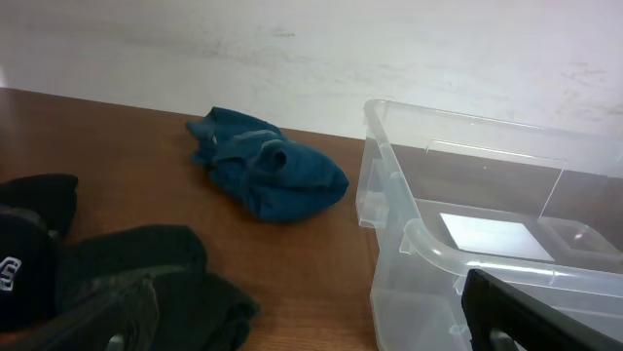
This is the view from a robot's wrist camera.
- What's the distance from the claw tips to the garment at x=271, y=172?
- 0.277 metres
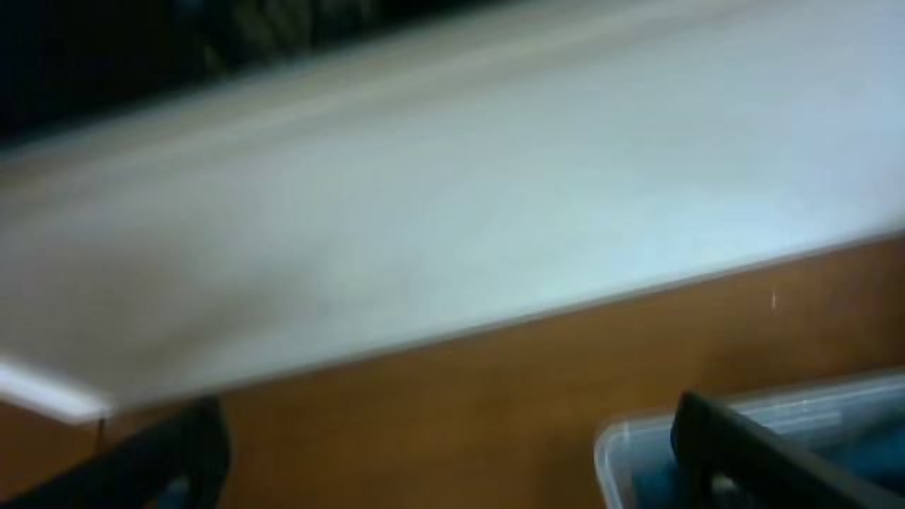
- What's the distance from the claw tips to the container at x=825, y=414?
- 0.439 metres
